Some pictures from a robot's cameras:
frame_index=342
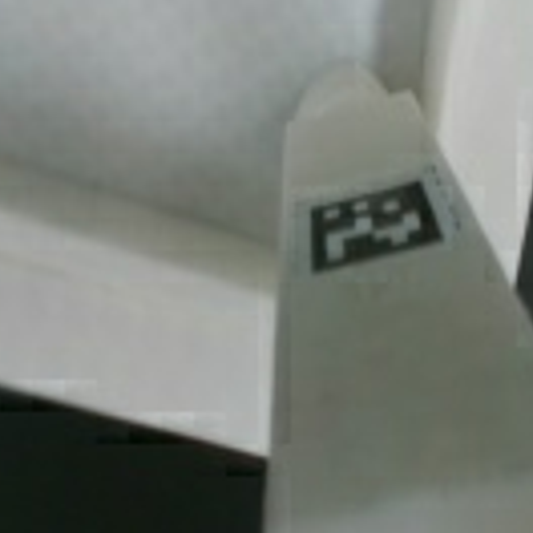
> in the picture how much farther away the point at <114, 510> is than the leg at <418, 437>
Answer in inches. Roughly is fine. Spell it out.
six inches
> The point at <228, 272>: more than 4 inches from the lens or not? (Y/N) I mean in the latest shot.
Y
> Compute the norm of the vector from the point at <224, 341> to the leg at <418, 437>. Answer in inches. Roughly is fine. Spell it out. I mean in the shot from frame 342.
five inches
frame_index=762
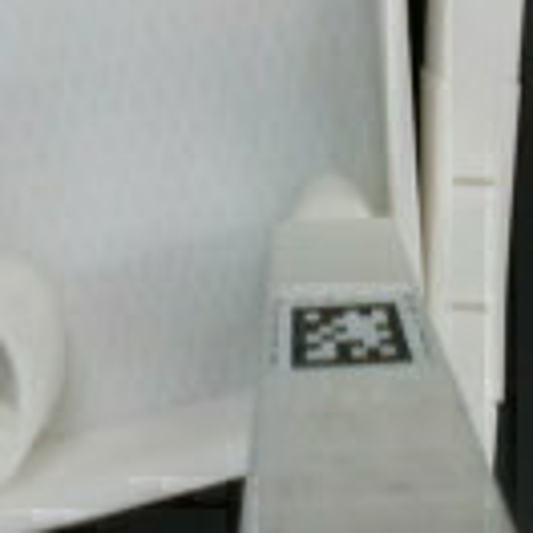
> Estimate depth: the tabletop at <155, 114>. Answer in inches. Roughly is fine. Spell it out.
eight inches
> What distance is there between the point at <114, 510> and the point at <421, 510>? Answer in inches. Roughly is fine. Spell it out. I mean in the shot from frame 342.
seven inches
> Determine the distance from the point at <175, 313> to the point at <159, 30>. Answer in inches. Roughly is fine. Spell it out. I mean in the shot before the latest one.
two inches
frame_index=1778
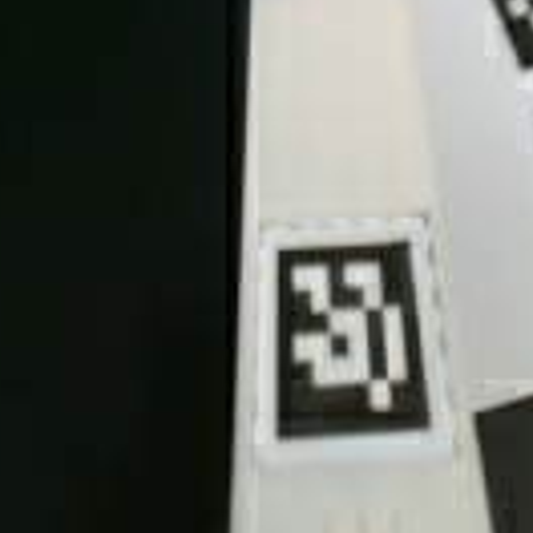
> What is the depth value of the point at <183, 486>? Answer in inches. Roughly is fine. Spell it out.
six inches
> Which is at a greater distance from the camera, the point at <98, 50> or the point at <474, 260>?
the point at <98, 50>
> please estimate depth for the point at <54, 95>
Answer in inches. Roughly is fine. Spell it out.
nine inches
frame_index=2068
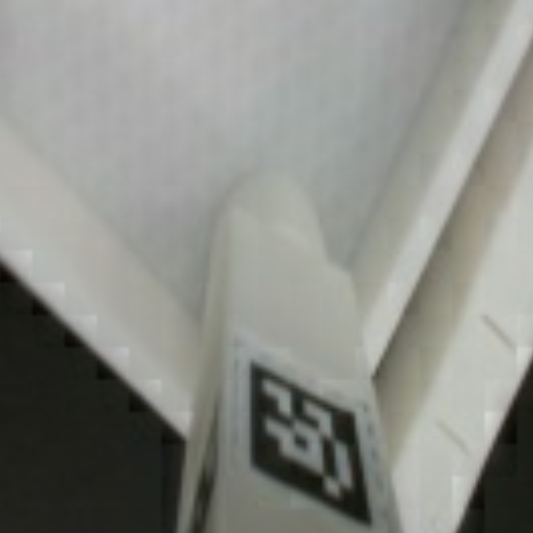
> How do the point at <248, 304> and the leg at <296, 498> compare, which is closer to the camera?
the leg at <296, 498>
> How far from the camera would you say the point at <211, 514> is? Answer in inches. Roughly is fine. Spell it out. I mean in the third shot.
six inches
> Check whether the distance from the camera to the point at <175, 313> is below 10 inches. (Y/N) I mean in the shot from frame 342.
Y
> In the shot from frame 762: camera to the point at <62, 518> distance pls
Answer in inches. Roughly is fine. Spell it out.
eight inches
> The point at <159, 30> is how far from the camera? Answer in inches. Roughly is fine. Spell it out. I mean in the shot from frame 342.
seven inches
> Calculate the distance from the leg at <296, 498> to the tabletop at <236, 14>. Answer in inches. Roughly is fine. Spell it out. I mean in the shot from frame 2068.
four inches
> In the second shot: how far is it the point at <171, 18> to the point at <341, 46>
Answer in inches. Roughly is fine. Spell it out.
two inches
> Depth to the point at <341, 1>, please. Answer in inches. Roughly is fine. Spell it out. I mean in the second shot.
eight inches
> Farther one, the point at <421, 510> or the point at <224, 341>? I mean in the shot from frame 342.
the point at <224, 341>
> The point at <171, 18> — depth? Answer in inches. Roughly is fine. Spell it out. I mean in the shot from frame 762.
eight inches
